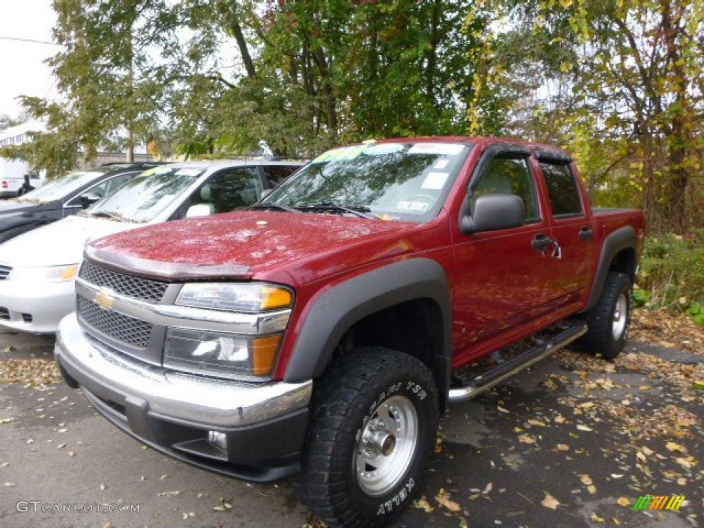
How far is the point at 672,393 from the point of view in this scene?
4.44m

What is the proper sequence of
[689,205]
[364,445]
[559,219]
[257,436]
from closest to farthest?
[257,436] → [364,445] → [559,219] → [689,205]

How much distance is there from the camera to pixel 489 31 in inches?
304

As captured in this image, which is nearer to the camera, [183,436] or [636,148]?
[183,436]

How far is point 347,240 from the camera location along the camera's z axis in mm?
2570

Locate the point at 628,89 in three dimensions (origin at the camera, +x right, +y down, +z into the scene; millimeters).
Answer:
(3981, -2513, 7926)

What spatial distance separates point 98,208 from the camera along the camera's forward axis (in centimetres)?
595

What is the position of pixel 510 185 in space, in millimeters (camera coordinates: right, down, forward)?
(1078, -531, 3740)

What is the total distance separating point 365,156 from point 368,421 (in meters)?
1.92

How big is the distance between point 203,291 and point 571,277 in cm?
299

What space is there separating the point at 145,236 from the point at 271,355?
1.13 m

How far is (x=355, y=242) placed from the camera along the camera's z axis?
2541mm

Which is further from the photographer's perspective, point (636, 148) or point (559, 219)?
point (636, 148)

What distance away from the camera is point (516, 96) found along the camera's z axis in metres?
8.38

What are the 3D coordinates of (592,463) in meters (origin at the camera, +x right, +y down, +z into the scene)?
(1.45, 1.19, 3.30)

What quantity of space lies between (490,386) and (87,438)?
2559 mm

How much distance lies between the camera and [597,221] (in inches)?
180

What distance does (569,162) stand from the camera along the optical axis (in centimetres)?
457

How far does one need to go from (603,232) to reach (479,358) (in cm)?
186

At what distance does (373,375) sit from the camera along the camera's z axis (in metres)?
2.47

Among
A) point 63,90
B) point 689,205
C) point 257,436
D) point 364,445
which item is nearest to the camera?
point 257,436

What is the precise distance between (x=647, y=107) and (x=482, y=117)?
7.92 feet

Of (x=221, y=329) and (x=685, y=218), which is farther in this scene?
(x=685, y=218)
